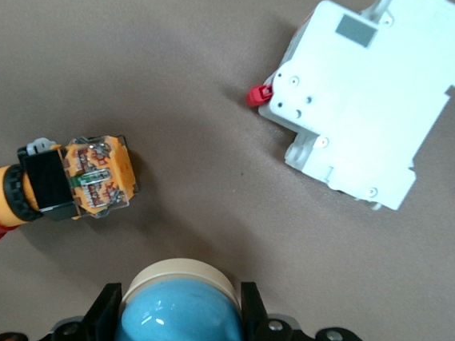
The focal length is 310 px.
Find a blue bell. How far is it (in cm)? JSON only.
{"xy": [179, 329], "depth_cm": 12.2}
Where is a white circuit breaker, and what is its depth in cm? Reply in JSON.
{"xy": [354, 101], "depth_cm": 11.7}
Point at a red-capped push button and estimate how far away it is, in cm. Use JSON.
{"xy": [40, 187], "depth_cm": 13.4}
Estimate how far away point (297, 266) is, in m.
0.167
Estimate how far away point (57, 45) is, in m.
0.151
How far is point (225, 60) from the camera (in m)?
0.149
